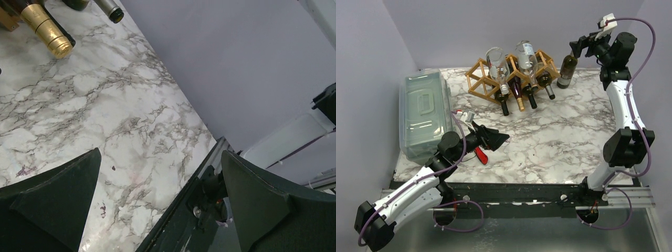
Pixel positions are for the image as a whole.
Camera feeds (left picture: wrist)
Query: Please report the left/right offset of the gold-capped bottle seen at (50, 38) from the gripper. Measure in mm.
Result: 149mm left, approximately.
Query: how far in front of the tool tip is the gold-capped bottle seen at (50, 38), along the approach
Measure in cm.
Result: Approx. 17.9cm.
